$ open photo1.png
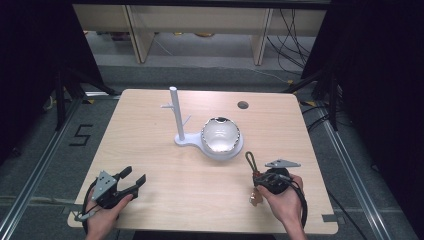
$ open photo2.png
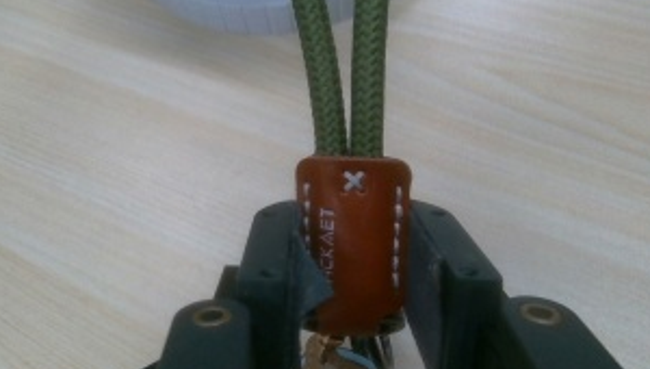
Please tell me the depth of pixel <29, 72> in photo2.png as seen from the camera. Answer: 212 mm
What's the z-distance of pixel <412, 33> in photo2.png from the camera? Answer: 204 mm
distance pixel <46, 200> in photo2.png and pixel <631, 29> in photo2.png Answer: 243 mm
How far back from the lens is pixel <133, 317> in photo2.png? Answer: 158 mm
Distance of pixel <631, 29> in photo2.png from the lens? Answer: 196 mm
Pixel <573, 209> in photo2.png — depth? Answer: 163 mm
